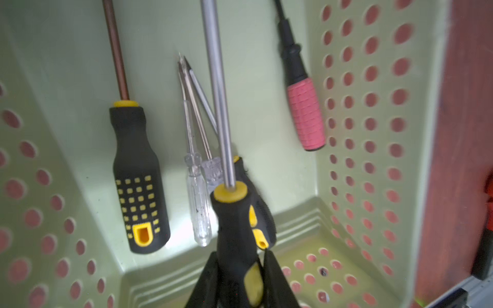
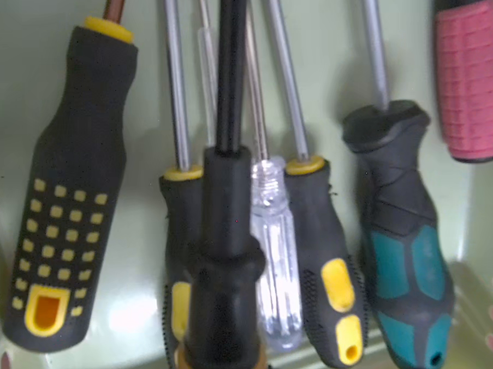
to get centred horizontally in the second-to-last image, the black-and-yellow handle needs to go right.
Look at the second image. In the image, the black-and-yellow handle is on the right.
